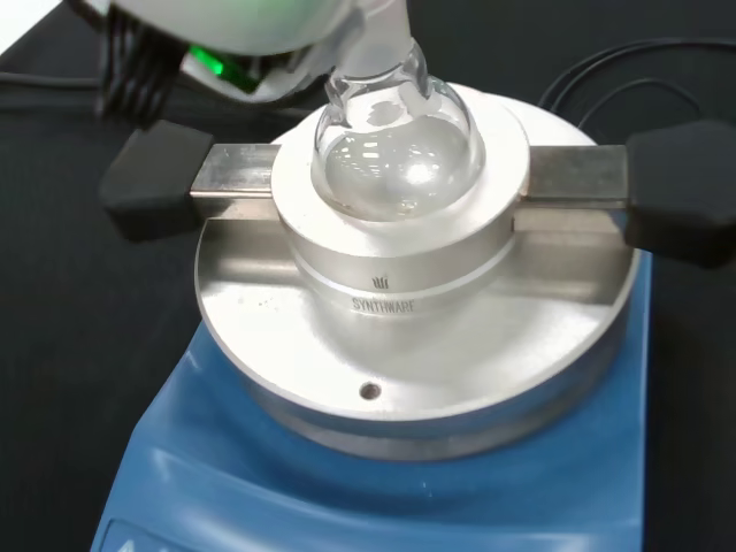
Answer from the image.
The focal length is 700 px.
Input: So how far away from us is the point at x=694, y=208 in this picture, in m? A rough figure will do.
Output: 0.19 m.
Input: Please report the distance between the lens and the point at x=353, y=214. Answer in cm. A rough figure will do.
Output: 21 cm.
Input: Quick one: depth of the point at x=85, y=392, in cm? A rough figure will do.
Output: 31 cm.
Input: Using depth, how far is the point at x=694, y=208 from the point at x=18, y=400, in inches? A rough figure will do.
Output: 11 in.
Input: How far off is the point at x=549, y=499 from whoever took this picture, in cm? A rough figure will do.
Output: 21 cm.
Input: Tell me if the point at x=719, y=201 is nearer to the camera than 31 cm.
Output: Yes.
